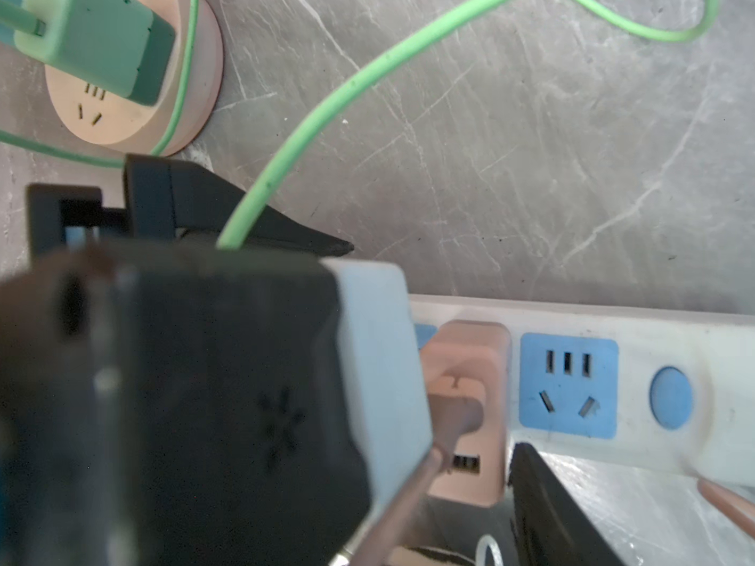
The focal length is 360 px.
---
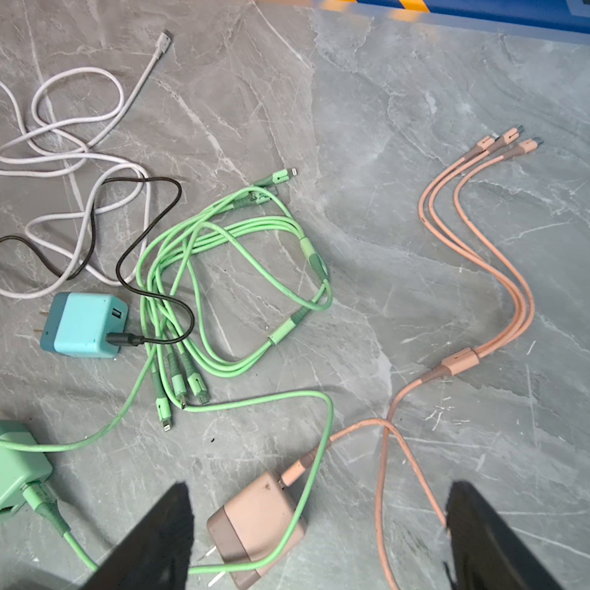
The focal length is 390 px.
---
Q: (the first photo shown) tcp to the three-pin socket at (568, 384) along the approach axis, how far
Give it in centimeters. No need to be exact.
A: 3 centimeters
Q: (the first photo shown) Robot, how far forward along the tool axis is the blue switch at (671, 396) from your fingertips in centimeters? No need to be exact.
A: 3 centimeters
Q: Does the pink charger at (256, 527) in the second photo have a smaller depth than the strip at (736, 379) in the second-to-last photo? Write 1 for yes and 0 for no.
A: 0
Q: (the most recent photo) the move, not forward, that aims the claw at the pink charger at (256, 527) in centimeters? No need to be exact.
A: Left by 3 centimeters, then down by 13 centimeters
